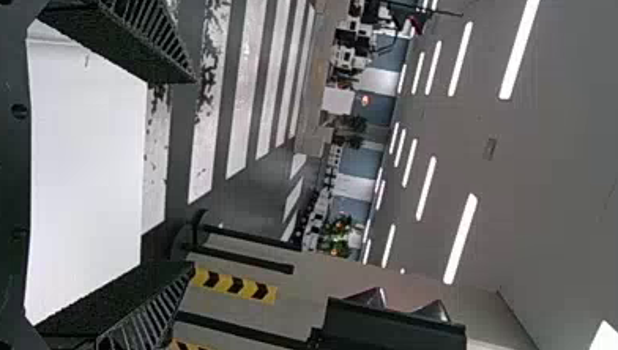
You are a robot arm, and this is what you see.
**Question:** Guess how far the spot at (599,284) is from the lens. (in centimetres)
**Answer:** 194.4 centimetres

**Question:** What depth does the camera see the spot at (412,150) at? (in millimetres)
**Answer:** 8618 millimetres

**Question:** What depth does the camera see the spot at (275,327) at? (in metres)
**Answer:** 2.593 metres

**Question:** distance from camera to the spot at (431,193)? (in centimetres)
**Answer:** 604.0 centimetres

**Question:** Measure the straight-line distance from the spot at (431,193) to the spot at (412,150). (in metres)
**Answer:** 2.781 metres

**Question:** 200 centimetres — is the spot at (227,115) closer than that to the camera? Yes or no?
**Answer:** no

